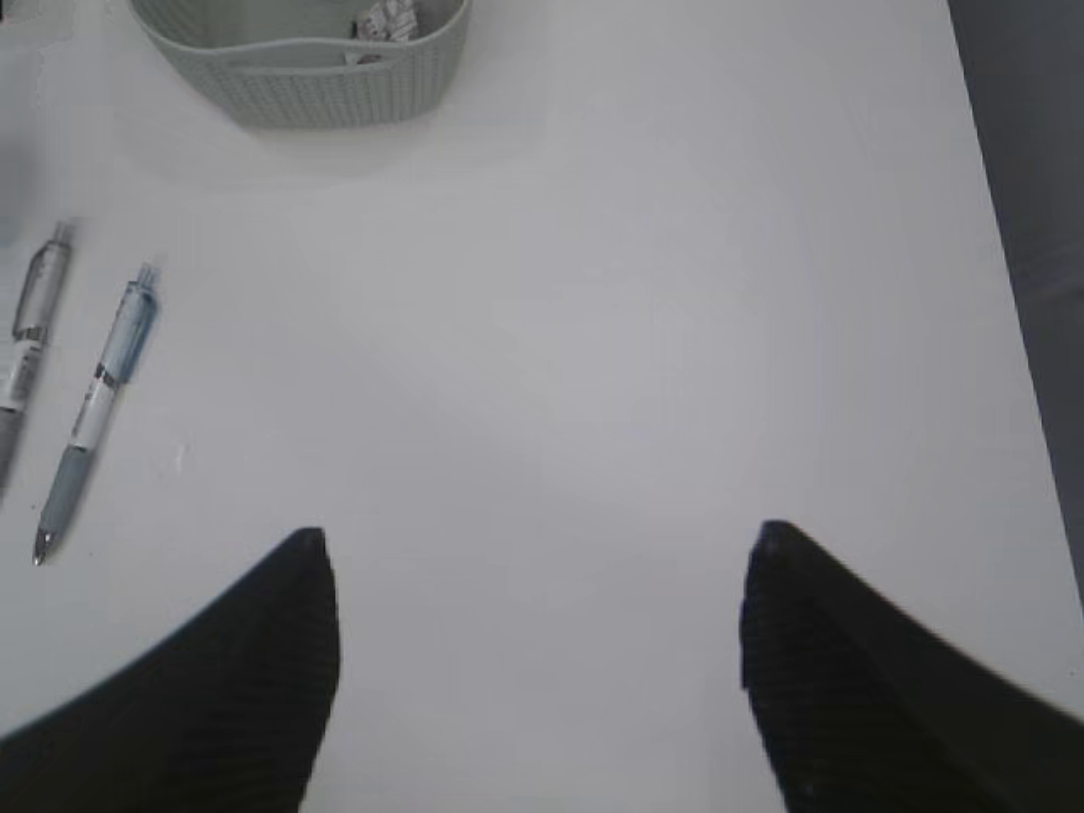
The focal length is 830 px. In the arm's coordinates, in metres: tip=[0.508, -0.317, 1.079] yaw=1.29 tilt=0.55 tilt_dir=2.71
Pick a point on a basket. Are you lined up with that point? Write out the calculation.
Basket: at (273, 60)
Where the gripper would land: (475, 493)
Offset right in the image ≈ -0.088 m
Offset up in the image ≈ 0.189 m
Image right, in the arm's axes = (cos(yaw), sin(yaw)) = (cos(1.29), sin(1.29)) = (0.277, 0.961)
Image up, in the arm's axes = (-sin(yaw), cos(yaw)) = (-0.961, 0.277)
Move = offset right × image right + offset up × image up = -0.088 × (0.277, 0.961) + 0.189 × (-0.961, 0.277) = (-0.206, -0.032) m
New position = tip + move = (0.508, -0.317) + (-0.206, -0.032) = (0.302, -0.349) m
Distance to move = √((-0.206)² + (-0.032)²) = 0.208 m
Lined up (within 0.02 m)? 0.208 ≥ 0.02, so no
